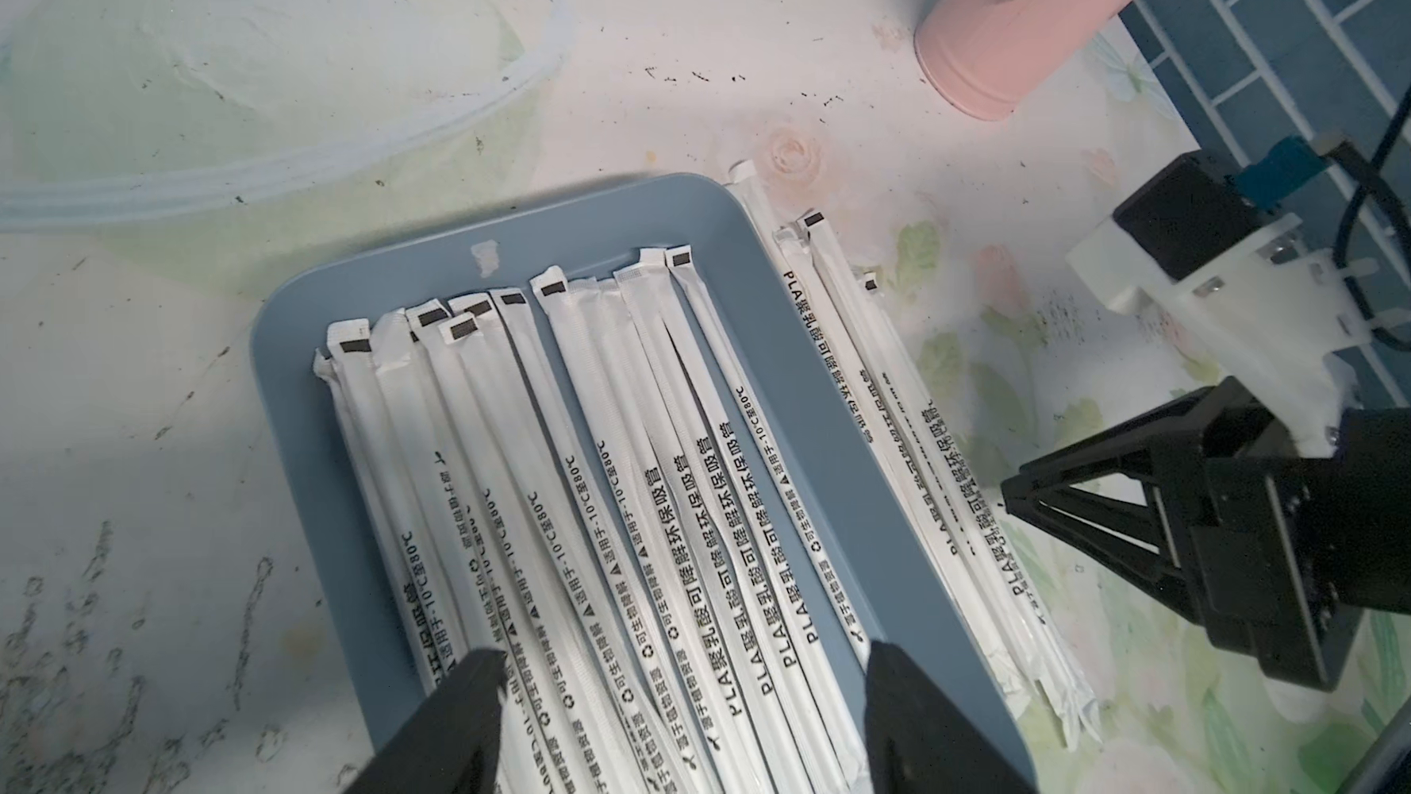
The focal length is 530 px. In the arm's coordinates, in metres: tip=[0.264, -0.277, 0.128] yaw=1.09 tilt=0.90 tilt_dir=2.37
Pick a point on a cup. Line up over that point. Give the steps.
Cup: at (1009, 24)
Spot straight below the gripper: (584, 619)
Offset right in the picture: about 0.233 m
Offset up in the picture: about 0.304 m
Picture right, in the arm's axes = (cos(yaw), sin(yaw)) = (cos(1.09), sin(1.09)) = (0.462, 0.887)
Picture up, in the arm's axes = (-sin(yaw), cos(yaw)) = (-0.887, 0.462)
Move = offset right * picture right + offset up * picture up = 0.233 * (0.462, 0.887) + 0.304 * (-0.887, 0.462) = (-0.162, 0.347) m
Goal = tip + move = (0.264, -0.277) + (-0.162, 0.347) = (0.102, 0.070) m
Distance to move = sqrt((-0.162)^2 + 0.347^2) = 0.383 m
Already lined up (within 0.02 m)? 0.383 >= 0.02, so no
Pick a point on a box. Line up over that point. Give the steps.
Box: at (284, 352)
Spot straight below the gripper: (584, 619)
Offset right in the picture: about -0.103 m
Offset up in the picture: about 0.076 m
Picture right, in the arm's axes = (cos(yaw), sin(yaw)) = (cos(1.09), sin(1.09)) = (0.462, 0.887)
Picture up, in the arm's axes = (-sin(yaw), cos(yaw)) = (-0.887, 0.462)
Move = offset right * picture right + offset up * picture up = -0.103 * (0.462, 0.887) + 0.076 * (-0.887, 0.462) = (-0.115, -0.056) m
Goal = tip + move = (0.264, -0.277) + (-0.115, -0.056) = (0.149, -0.333) m
Distance to move = sqrt((-0.115)^2 + (-0.056)^2) = 0.128 m
Already lined up (within 0.02 m)? 0.128 >= 0.02, so no
